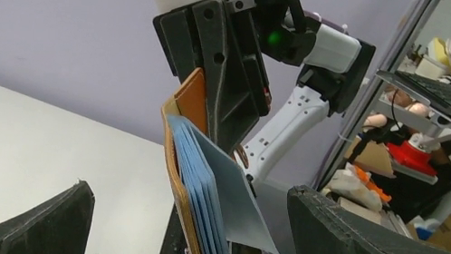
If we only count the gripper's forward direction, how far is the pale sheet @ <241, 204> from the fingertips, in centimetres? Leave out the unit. 2.0
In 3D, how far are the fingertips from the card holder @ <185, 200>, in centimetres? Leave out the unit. 0.4
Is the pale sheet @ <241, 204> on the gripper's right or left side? right
